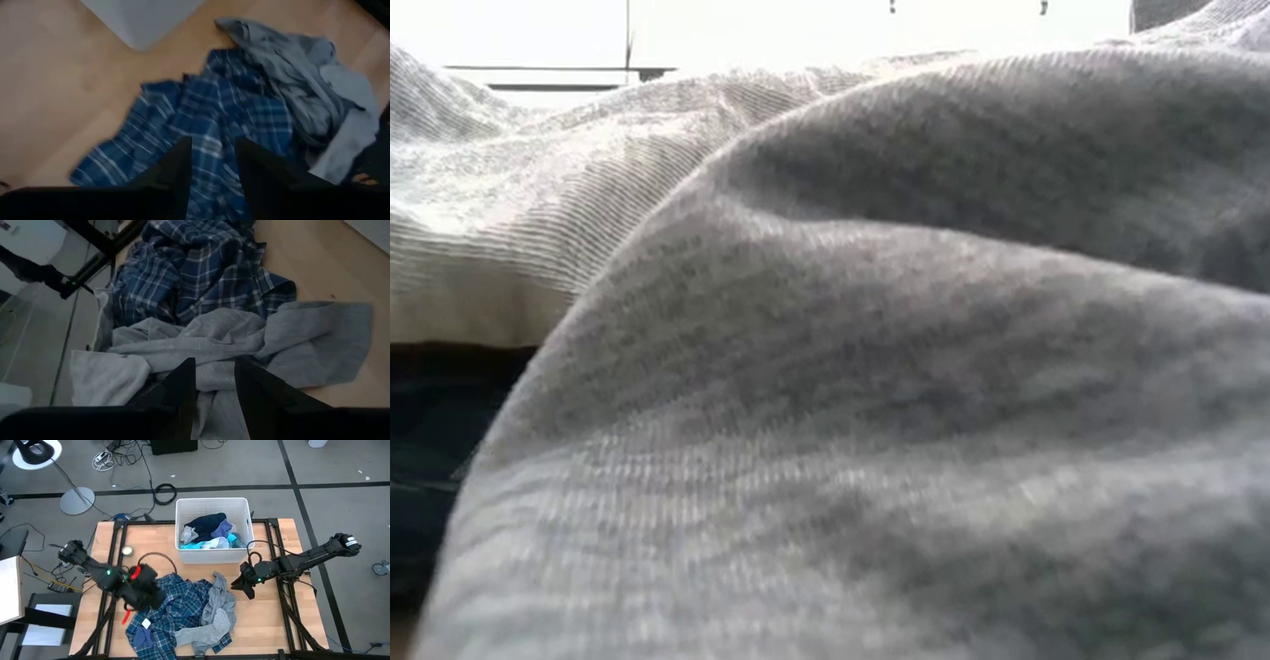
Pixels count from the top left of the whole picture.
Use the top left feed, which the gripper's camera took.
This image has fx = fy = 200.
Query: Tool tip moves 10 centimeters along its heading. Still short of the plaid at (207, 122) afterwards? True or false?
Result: true
